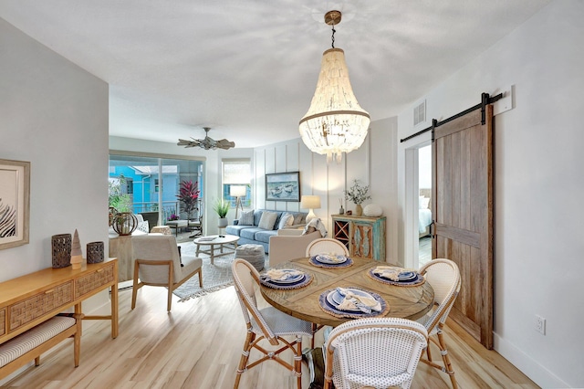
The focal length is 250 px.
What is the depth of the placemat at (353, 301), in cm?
131.5
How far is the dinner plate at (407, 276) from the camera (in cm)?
176.5
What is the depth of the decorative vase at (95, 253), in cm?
229.7
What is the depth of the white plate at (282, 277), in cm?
171.9
